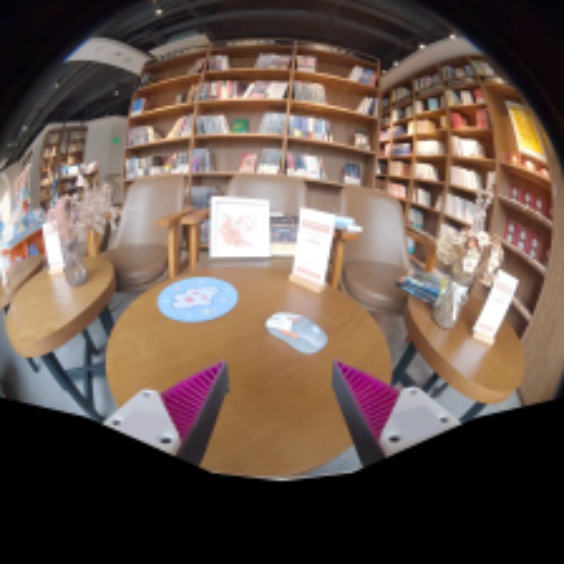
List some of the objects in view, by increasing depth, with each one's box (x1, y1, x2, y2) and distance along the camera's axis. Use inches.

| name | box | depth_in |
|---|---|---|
| round wooden side table | [106, 267, 393, 476] | 10.9 |
| computer mouse | [264, 312, 327, 355] | 15.7 |
| glass vase | [433, 279, 473, 330] | 18.0 |
| round blue mouse pad | [156, 277, 239, 322] | 20.1 |
| white sign card | [292, 206, 335, 287] | 22.2 |
| white framed picture | [209, 196, 269, 257] | 39.6 |
| brown leather chair | [101, 176, 184, 292] | 40.1 |
| brown leather chair | [340, 186, 410, 312] | 47.0 |
| book | [232, 118, 249, 133] | 68.0 |
| book | [342, 164, 363, 186] | 75.4 |
| book | [239, 154, 257, 171] | 77.1 |

